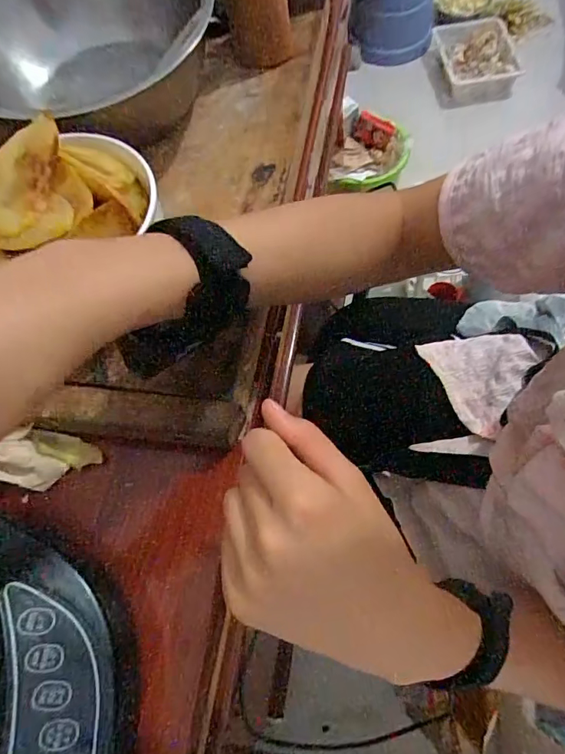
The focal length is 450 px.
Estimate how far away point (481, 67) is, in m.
1.45
